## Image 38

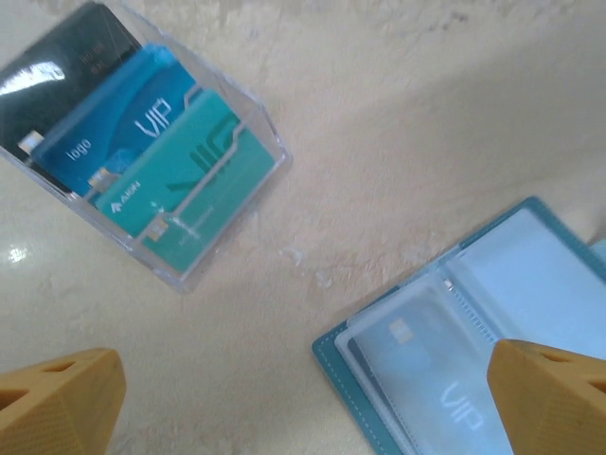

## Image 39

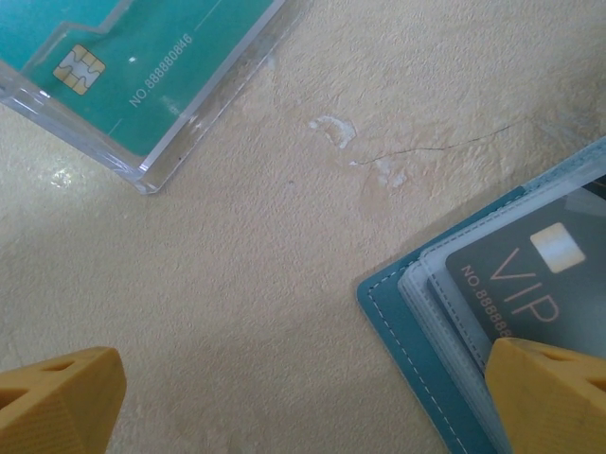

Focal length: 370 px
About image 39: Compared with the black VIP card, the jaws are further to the left in the image.
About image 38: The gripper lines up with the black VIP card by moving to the left.
